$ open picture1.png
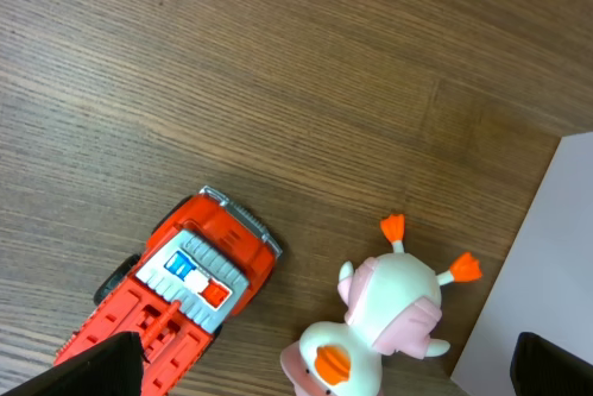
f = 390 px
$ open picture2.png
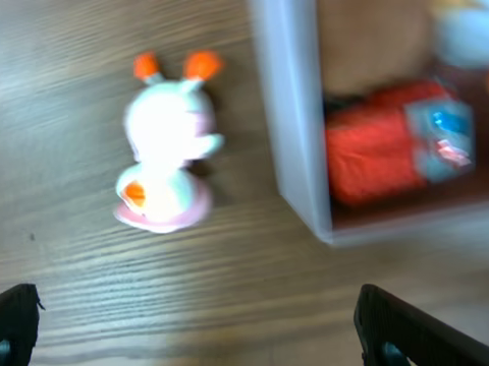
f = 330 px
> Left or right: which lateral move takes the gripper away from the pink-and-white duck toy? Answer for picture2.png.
right
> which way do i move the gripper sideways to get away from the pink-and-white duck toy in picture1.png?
left
